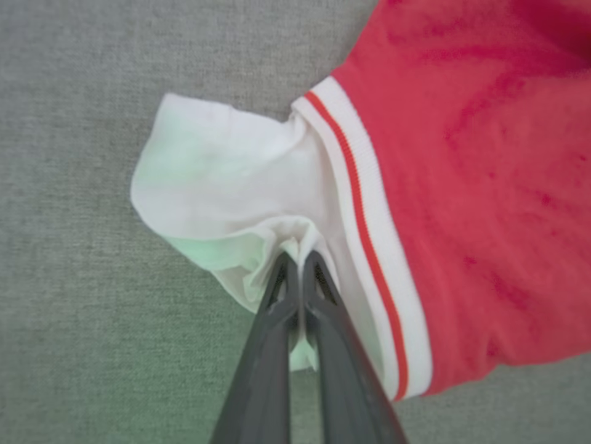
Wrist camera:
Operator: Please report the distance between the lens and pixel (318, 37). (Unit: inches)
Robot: Close to 4.8 inches.
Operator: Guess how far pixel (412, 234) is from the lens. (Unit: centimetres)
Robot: 11.3 centimetres, roughly.
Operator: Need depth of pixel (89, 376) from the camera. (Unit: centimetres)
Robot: Close to 10.1 centimetres.
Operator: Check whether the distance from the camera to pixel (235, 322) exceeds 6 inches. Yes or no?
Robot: no
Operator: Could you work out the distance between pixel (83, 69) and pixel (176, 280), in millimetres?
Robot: My estimate is 83 millimetres.
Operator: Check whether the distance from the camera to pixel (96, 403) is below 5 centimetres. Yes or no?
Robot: no
